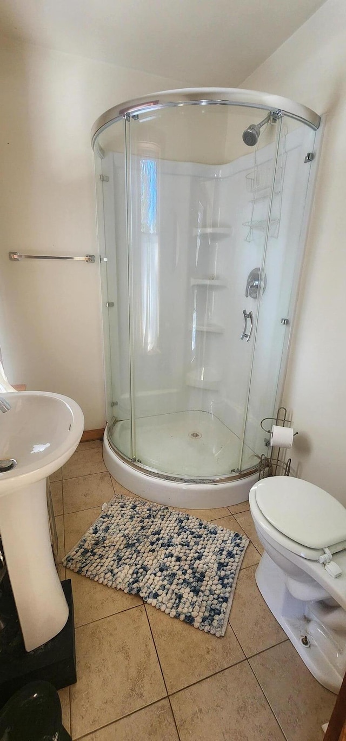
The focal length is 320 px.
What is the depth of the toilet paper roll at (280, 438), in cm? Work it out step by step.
Opposite edges: (270, 436), (293, 436)
Actual size: about 12.1 cm
Size in pixels = 293 - 270 = 23 px
Distance from the camera = focal length * actual size / size in pixels = 320 * 12.1 / 23 = 168.3 cm
